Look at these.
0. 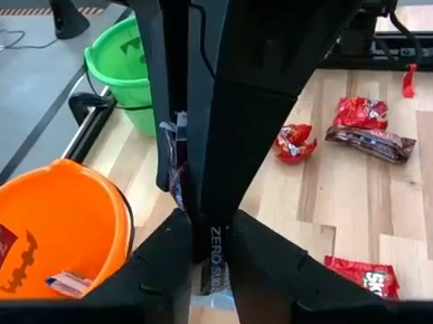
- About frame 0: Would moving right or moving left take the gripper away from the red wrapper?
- Left
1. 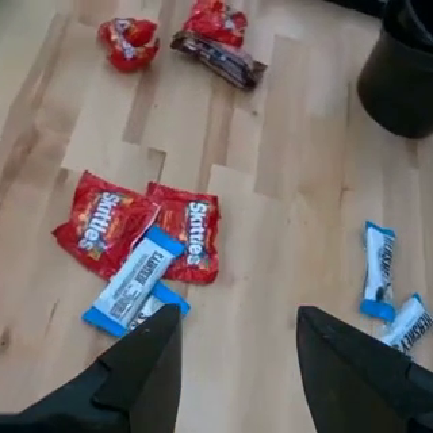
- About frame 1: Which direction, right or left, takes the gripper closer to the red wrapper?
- Left
